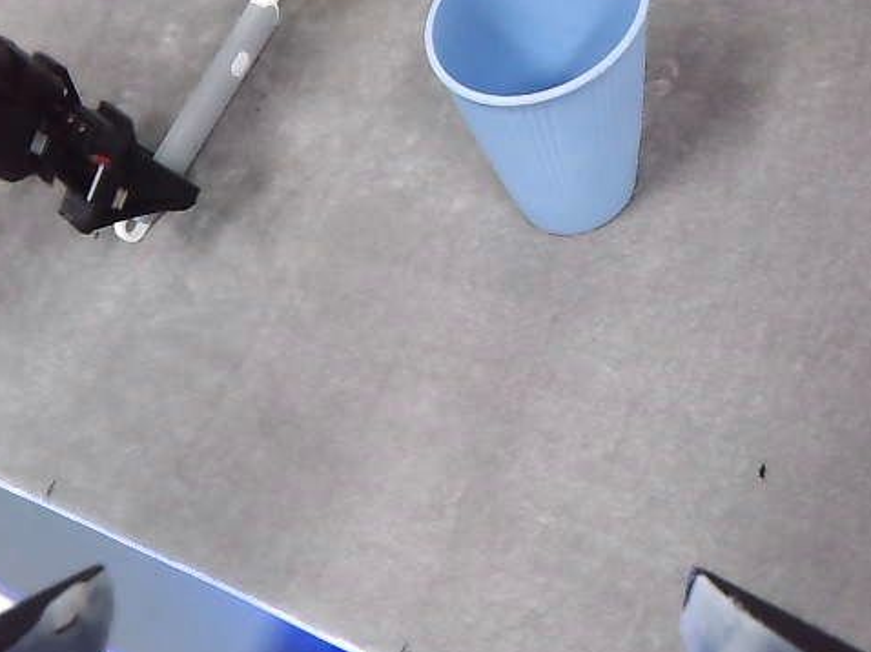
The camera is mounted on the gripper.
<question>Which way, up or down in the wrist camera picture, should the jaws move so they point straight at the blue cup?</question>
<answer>up</answer>
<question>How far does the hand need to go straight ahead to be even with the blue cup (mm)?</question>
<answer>278</answer>
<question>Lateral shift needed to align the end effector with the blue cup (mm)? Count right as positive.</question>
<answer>61</answer>
